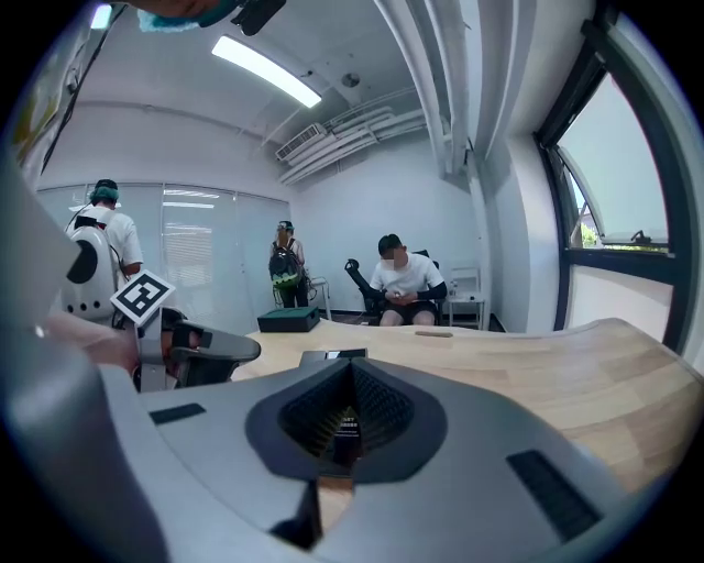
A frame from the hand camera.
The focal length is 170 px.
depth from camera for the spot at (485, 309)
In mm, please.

About 1483 millimetres.

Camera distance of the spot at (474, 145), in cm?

About 114.8 centimetres.

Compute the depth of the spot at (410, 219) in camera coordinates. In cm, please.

About 217.5 centimetres.

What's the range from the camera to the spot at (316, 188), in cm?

About 291.9 centimetres.

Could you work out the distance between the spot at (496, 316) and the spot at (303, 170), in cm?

About 366.5 centimetres.

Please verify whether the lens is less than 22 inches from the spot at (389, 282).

No.

